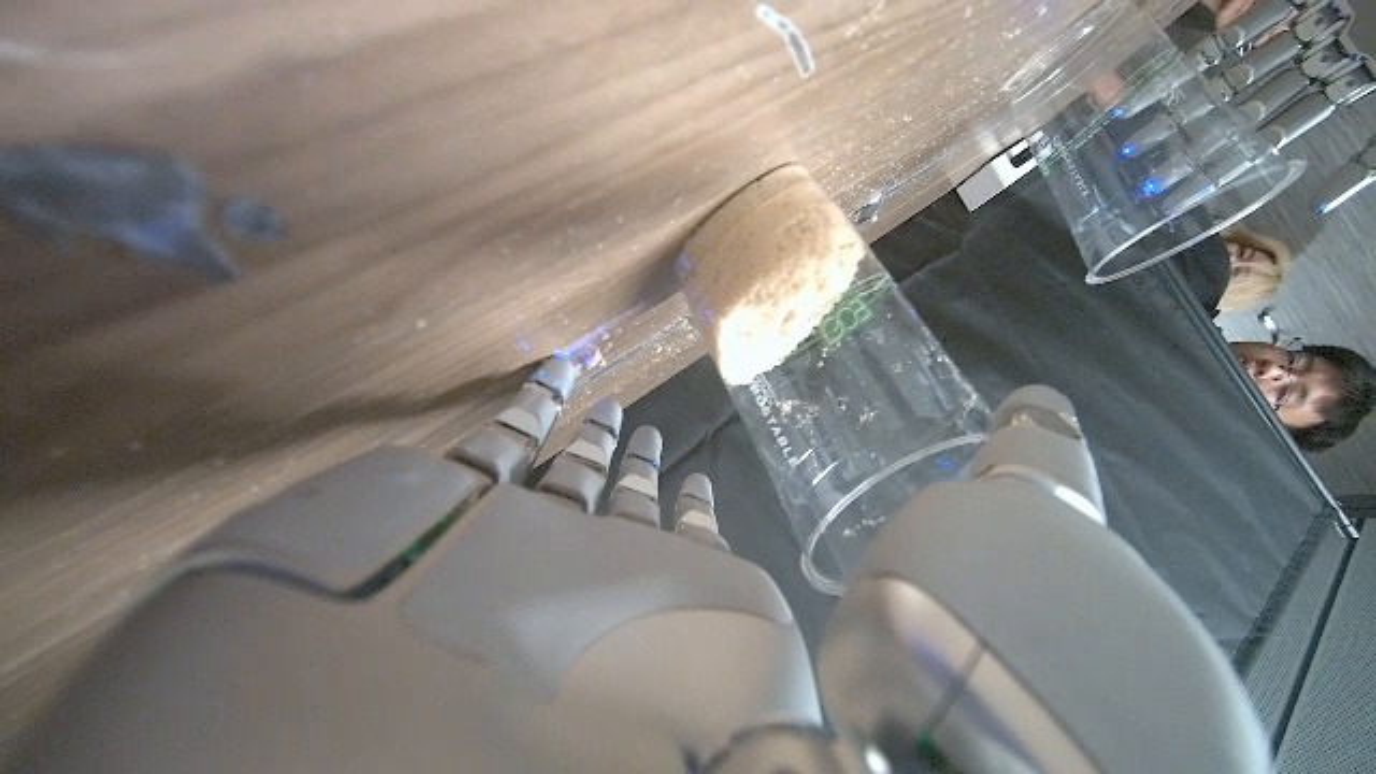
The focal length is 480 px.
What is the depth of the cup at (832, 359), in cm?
16.6
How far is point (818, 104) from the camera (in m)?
0.138
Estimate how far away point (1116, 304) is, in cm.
89.9
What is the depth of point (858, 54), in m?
0.127
